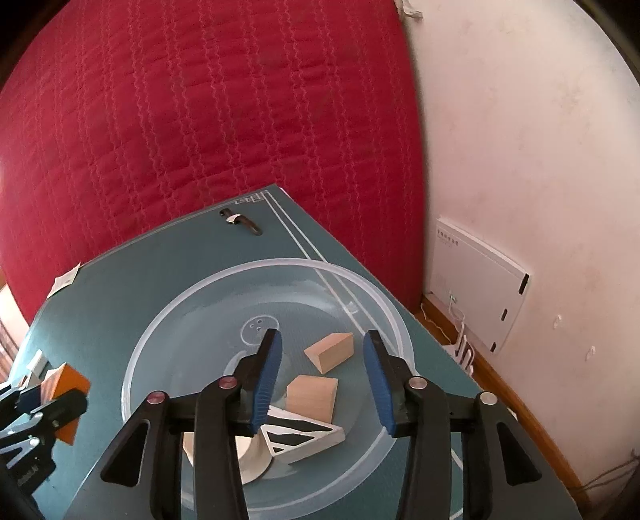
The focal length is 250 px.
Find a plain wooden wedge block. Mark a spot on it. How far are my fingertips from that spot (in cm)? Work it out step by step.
Where the fingertips would meet: pixel (322, 340), depth ≈ 12.9 cm
Plain wooden wedge block: pixel (334, 349), depth ≈ 17.2 cm
Ahead = object depth - fingertip depth = 17.2 - 12.9 = 4.3 cm
Right of the fingertips ≈ 0.9 cm
Down from the fingertips ≈ 1.9 cm
Distance = sqrt(ahead^2 + right^2 + down^2) = sqrt(4.3^2 + 0.9^2 + 1.9^2) = 4.8 cm
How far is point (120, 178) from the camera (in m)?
0.448
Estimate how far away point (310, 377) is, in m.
0.160
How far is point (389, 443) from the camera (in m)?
0.098
